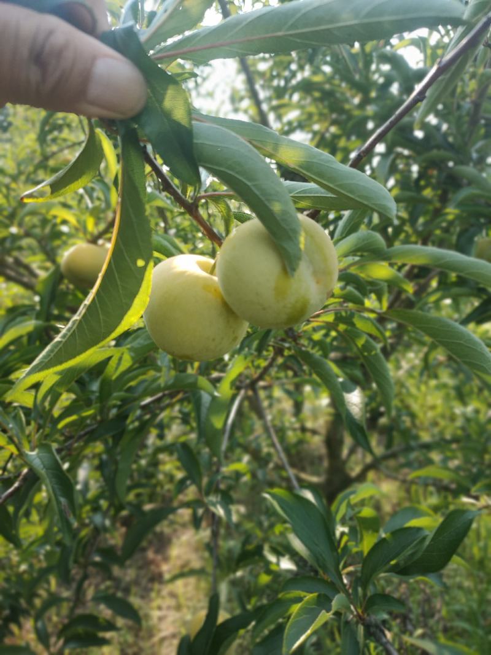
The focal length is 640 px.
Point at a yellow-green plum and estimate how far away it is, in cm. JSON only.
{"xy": [272, 279], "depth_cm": 21.4}
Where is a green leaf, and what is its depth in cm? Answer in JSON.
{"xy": [113, 281], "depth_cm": 20.9}
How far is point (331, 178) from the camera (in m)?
0.212
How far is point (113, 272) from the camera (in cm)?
20.9
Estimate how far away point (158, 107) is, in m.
0.196
